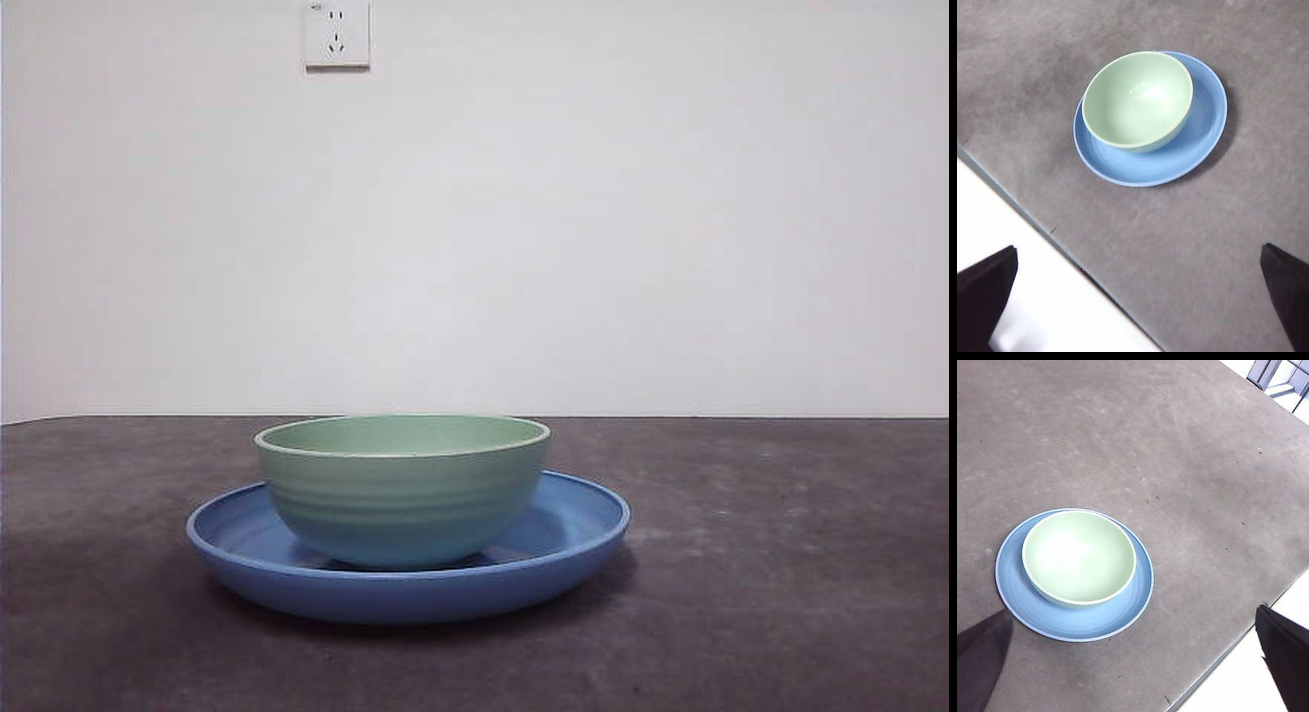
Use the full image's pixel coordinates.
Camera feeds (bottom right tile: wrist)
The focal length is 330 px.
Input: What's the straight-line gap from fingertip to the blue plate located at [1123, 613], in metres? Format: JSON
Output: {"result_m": 0.305}
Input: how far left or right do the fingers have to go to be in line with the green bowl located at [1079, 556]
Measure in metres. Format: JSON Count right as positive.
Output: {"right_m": -0.078}
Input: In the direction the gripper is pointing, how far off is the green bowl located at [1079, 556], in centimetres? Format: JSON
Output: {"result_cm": 31.0}
